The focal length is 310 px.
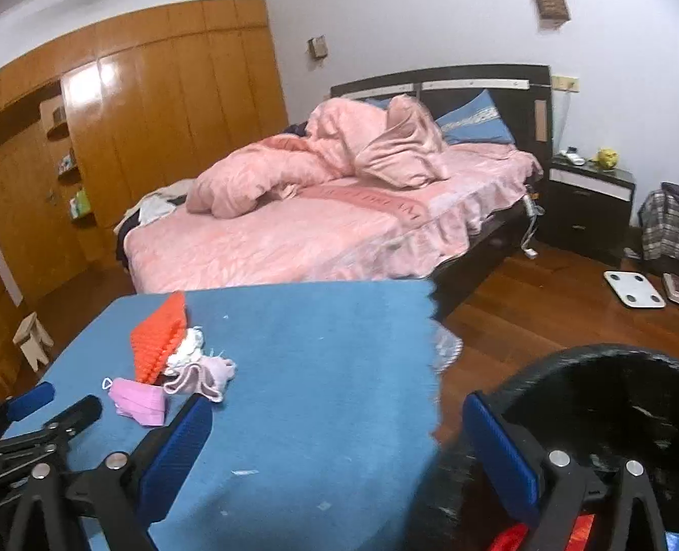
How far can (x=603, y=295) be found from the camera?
100.1cm

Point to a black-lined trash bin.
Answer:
[640,416]

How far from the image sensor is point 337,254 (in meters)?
0.69

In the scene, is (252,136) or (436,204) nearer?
(436,204)

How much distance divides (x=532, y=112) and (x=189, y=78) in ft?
9.74

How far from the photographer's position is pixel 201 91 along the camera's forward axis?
8.330 feet

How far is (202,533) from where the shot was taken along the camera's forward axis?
0.481 ft

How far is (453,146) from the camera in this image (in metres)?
1.56

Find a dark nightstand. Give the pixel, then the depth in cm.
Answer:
(584, 203), 116.8 cm

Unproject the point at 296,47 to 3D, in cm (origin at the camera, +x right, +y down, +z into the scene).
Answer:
(-44.8, -246.1, 266.6)

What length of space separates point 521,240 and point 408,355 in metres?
1.49

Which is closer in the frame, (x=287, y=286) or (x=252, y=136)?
(x=287, y=286)

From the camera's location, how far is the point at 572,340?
0.85 metres

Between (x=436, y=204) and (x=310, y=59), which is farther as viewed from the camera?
(x=310, y=59)

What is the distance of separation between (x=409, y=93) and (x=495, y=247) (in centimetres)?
147.7

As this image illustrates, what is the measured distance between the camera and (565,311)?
0.98 meters

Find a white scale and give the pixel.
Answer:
(633,289)

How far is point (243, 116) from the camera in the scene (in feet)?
9.71

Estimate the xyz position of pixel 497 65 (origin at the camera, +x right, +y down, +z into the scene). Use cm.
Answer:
(97.7, -134.5, 143.9)

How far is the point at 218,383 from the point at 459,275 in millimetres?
949
